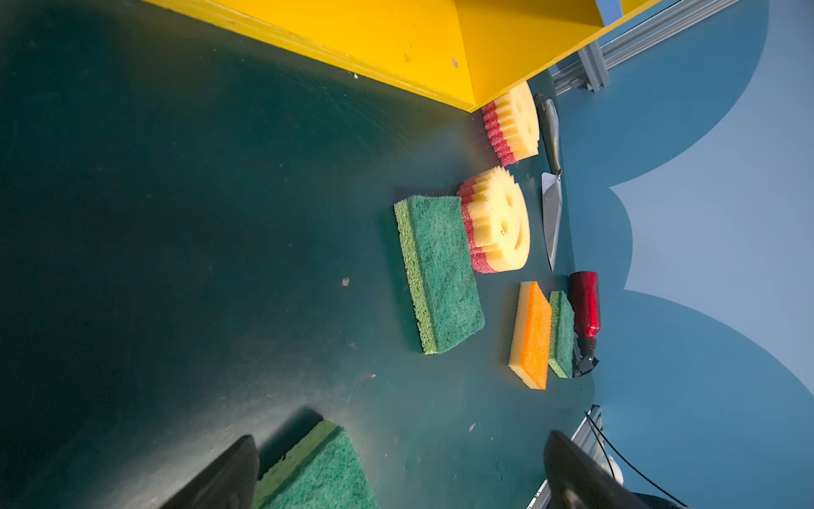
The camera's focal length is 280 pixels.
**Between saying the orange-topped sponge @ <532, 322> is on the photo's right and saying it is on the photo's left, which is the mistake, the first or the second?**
the second

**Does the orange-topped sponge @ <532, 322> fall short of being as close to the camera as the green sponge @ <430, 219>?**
yes

